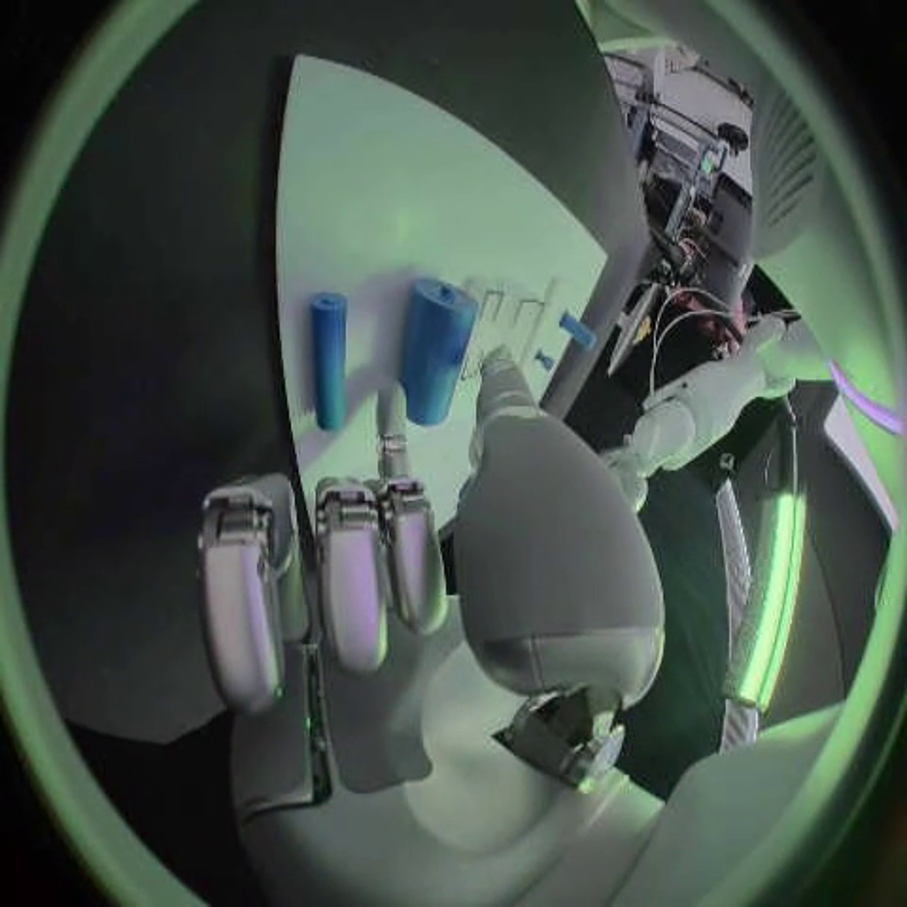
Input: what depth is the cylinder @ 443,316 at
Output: I'd estimate 0.108 m.
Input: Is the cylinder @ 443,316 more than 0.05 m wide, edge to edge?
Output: no
